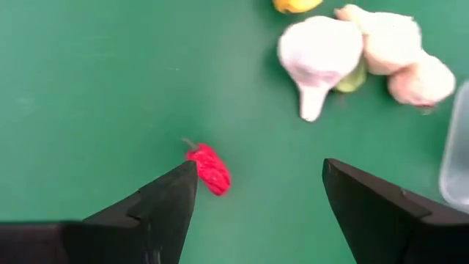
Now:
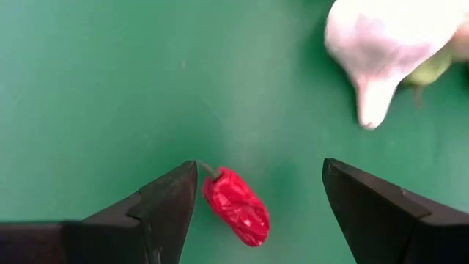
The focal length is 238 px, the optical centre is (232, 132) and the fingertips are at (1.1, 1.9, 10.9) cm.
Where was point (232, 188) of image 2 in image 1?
[206, 157]
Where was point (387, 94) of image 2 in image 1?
[319, 99]
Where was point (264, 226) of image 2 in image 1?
[226, 183]
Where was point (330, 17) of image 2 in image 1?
[280, 42]
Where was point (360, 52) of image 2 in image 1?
[297, 71]
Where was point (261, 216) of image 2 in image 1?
[224, 176]
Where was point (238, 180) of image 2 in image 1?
[211, 152]
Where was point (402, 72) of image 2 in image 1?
[327, 85]
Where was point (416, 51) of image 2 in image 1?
[331, 74]
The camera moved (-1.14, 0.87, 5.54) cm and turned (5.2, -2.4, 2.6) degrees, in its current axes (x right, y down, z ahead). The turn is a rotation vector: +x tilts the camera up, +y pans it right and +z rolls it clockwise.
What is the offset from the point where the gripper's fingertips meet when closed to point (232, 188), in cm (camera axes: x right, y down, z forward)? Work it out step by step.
In image 1: (206, 157)
Lens distortion: small
Without the rotation = (206, 157) rotated by (-5.2, 2.4, -2.6) degrees = (217, 180)
Parallax in x = 217 - 232 = -15 px
Pixels from centre = 217 - 232 = -15 px
Depth = (focal length · move right - pixels from centre · move ahead) / parallax = (238 · (-1.14) - (-15) · 5.54) / (-15) = (-271.32 - (-83.1)) / (-15) = -188.22 / (-15) = 12.5 cm
Right of the camera = (x - centre x) · depth / focal length = (232 - 232) · 12.5 / 238 = 0.0 cm
Down from the camera = (y - centre y) · depth / focal length = (188 - 132) · 12.5 / 238 = 2.9 cm
From the fingertips = (right, down, depth) - fingertips = (0.0, 2.9, 12.5) - (1.1, 1.9, 10.9) = (-1.1, 1.0, 1.6) cm
Is that point where the fingertips would close? maybe
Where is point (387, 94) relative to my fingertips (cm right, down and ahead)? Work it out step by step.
In image 1: (319, 99)
Lens distortion: small
Without the rotation = (319, 99) rotated by (-5.2, 2.4, -2.6) degrees = (329, 116)
Parallax in x = 329 - 387 = -58 px
Pixels from centre = 329 - 232 = 97 px
Depth = (focal length · move right - pixels from centre · move ahead) / parallax = (238 · (-1.14) - 97 · 5.54) / (-58) = (-271.32 - 537.38) / (-58) = -808.7 / (-58) = 13.9 cm
Right of the camera = (x - centre x) · depth / focal length = (387 - 232) · 13.9 / 238 = 9.1 cm
Down from the camera = (y - centre y) · depth / focal length = (94 - 132) · 13.9 / 238 = -2.2 cm
From the fingertips = (right, down, depth) - fingertips = (9.1, -2.2, 13.9) - (1.1, 1.9, 10.9) = (8.0, -4.1, 3.0) cm
Is that point where the fingertips would close? no
